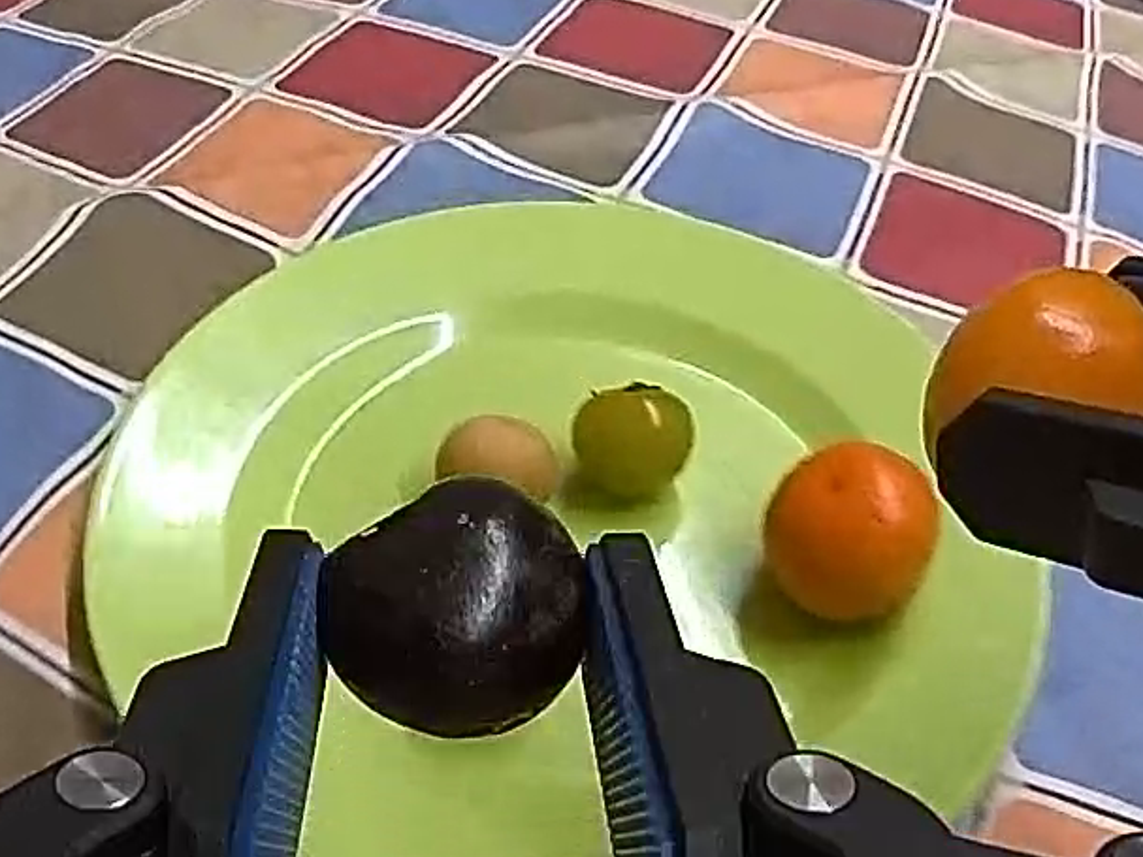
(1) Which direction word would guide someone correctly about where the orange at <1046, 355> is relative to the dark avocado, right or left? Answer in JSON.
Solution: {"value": "right"}
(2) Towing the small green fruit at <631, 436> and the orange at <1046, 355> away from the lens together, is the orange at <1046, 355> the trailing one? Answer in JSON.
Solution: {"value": "yes"}
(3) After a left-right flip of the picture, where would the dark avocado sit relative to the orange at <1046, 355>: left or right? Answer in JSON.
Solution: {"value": "right"}
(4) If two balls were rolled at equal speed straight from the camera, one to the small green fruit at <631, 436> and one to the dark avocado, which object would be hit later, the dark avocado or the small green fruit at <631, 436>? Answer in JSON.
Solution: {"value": "the small green fruit"}
